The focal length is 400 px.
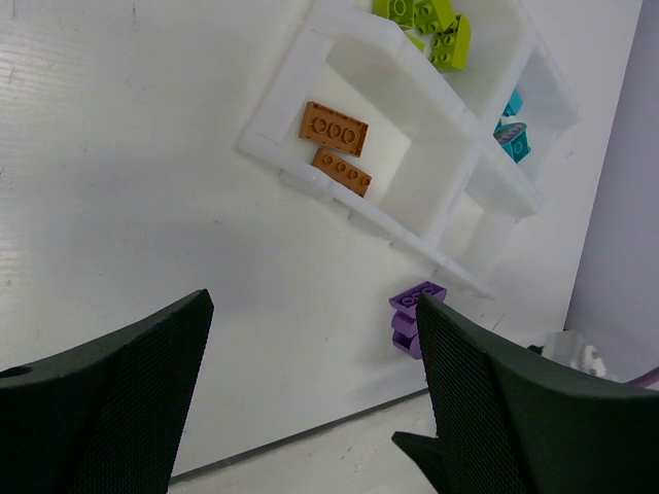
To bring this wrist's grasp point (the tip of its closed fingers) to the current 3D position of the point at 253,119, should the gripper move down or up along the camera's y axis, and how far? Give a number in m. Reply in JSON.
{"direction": "up", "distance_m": 0.117}

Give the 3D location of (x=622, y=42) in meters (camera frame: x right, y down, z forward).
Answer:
(0.453, -0.318, 0.613)

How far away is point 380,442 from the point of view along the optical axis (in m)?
0.522

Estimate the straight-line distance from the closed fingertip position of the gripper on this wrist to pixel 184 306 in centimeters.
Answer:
4.6

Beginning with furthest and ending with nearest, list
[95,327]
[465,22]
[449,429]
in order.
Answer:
[465,22] → [95,327] → [449,429]

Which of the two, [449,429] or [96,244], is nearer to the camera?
[449,429]

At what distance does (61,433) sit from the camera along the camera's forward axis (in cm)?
6.7

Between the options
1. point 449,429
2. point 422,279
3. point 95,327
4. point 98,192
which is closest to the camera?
point 449,429

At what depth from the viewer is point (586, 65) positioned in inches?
22.60

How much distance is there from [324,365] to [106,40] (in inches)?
13.71

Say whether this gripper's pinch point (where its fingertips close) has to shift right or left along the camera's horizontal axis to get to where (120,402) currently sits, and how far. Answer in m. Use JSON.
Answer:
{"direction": "left", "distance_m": 0.039}

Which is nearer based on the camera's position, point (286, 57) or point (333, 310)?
point (286, 57)

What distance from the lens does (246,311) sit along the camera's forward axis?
0.368m

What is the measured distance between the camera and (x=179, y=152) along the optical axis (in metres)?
0.302

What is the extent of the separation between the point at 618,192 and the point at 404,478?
59.4 cm

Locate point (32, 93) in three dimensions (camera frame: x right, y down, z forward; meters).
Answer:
(-0.183, -0.097, 0.246)

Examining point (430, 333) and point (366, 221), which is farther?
point (366, 221)

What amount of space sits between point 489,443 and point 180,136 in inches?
11.36

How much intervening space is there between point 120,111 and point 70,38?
0.049 metres

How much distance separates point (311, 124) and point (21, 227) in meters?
0.226

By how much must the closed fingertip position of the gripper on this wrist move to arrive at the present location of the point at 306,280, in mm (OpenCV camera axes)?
(-15, 13, 247)

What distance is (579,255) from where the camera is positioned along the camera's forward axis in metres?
0.716

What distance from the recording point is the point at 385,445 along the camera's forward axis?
0.529 m

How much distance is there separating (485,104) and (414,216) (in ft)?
0.401

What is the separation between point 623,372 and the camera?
0.717 meters

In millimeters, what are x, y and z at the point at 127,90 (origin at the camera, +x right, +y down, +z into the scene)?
(-138, -109, 274)

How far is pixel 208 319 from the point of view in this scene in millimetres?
148
